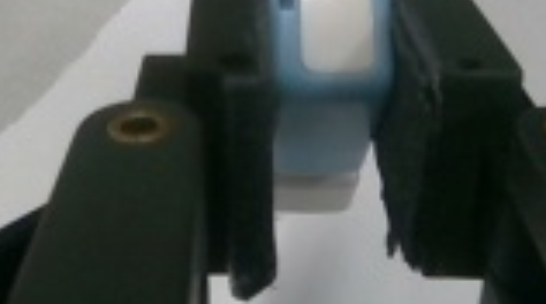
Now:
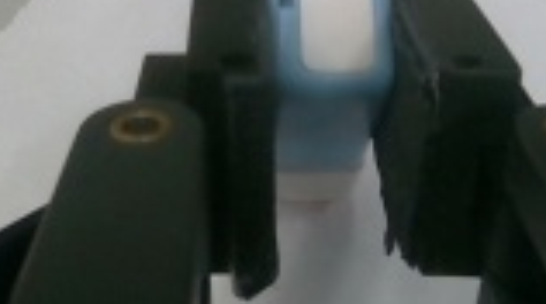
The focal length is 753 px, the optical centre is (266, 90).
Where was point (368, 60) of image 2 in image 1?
moved
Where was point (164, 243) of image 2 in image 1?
on the gripper
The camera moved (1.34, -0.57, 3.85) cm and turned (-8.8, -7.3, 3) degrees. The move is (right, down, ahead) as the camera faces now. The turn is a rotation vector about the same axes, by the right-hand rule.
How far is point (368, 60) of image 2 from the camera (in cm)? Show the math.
Match in image 1: it moved, so can't triangulate
Depth ~ 9.1 cm
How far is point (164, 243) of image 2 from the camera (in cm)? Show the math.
Match in image 1: it moves with the camera, so can't triangulate
Depth ~ 5.9 cm
